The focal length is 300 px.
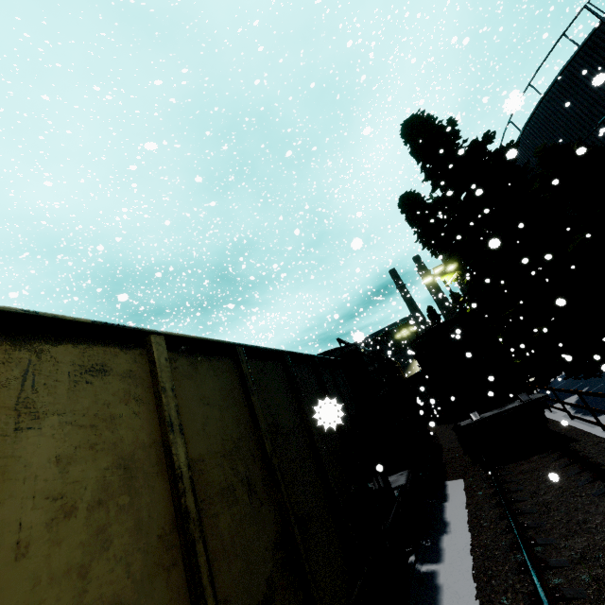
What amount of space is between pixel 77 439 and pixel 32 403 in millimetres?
313

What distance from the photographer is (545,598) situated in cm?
388

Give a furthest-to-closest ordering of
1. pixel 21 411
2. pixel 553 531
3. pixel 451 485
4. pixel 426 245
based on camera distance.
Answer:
pixel 426 245, pixel 451 485, pixel 553 531, pixel 21 411

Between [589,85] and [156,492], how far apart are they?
67.3ft

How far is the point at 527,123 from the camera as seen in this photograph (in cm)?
1623

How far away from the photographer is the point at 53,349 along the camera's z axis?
1.89m

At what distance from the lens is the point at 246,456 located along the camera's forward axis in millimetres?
2896

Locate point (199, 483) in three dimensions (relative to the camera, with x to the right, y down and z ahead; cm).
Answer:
(-79, 139, 232)

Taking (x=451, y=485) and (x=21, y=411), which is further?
(x=451, y=485)

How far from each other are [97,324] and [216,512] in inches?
65.3

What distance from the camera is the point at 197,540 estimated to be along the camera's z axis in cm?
200

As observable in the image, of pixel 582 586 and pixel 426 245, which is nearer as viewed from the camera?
pixel 582 586

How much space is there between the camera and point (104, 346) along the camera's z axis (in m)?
2.20

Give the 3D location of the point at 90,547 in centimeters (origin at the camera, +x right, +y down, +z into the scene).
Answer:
(-111, 128, 158)

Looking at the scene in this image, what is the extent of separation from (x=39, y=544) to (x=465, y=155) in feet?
61.4

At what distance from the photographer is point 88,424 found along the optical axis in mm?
1852

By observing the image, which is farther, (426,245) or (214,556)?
(426,245)

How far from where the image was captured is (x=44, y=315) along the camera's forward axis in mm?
1853

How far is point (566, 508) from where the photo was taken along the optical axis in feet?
20.0

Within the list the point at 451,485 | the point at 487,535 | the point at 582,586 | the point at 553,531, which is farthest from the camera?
the point at 451,485

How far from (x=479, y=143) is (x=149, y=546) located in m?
19.6

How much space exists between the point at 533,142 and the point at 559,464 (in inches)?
647

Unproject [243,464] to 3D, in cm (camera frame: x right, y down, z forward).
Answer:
(-55, 151, 281)
